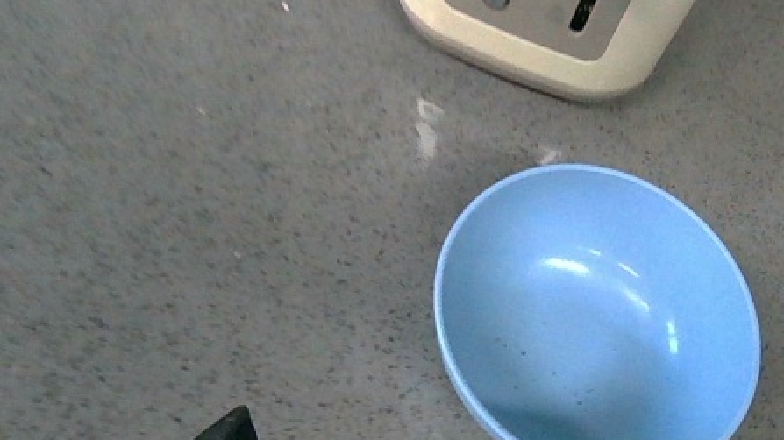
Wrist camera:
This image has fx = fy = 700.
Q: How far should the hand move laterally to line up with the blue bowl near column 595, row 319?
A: Estimate: 4.7 cm to the right.
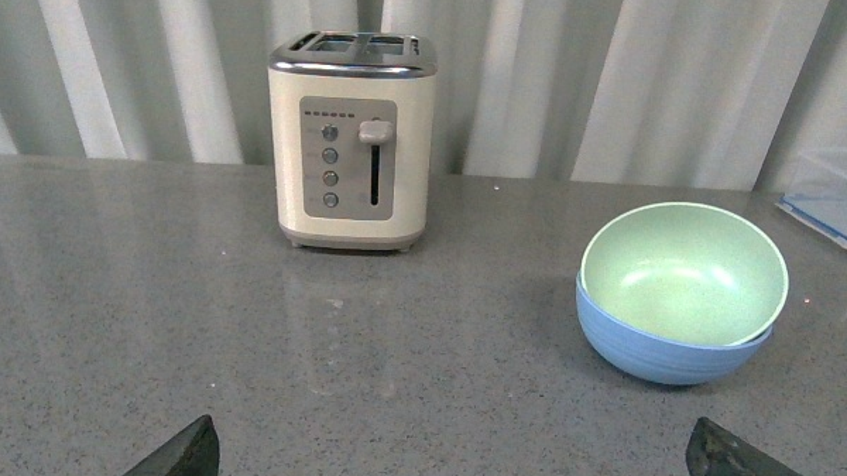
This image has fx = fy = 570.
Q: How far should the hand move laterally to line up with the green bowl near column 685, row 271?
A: Estimate: 22.4 cm to the right.
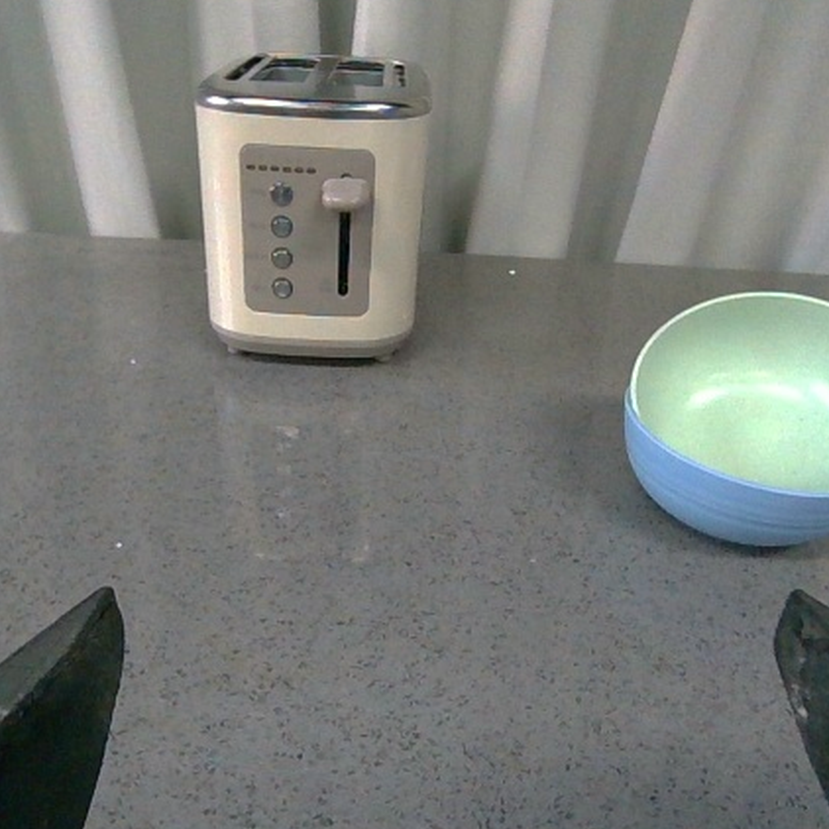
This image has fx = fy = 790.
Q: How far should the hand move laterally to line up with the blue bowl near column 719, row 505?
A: Estimate: 15.8 cm to the right.
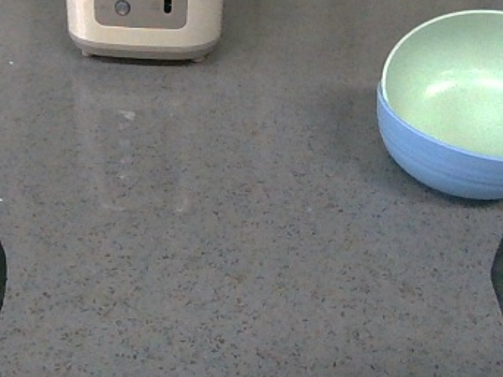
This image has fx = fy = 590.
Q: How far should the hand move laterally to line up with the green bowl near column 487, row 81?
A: Estimate: 22.2 cm to the right.
